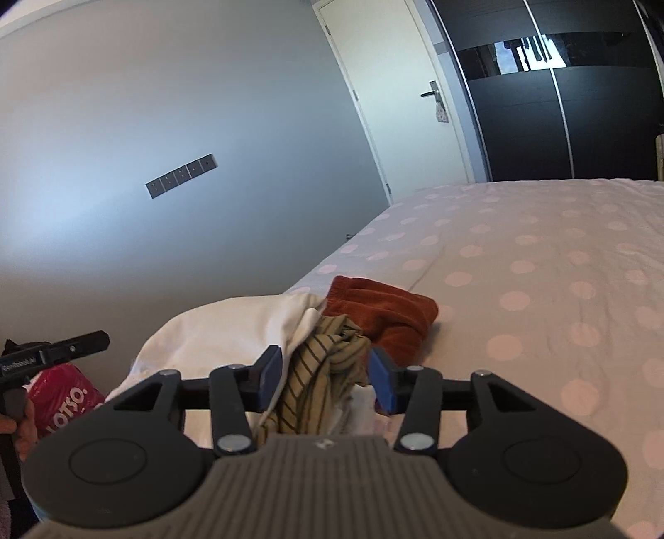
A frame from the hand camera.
Input: The crumpled striped garment located at (328,365) nearer to the lens than the rust-red folded garment located at (386,315)?
Output: Yep.
Input: The surface at (100,370) nearer to the lens than the surface at (250,377)?
Output: Nope.
Input: The surface at (324,242) nearer to the lens than the surface at (382,184)?
Output: Yep.
Input: The surface at (320,140) nearer to the lens than the surface at (582,285)?
Output: Nope.
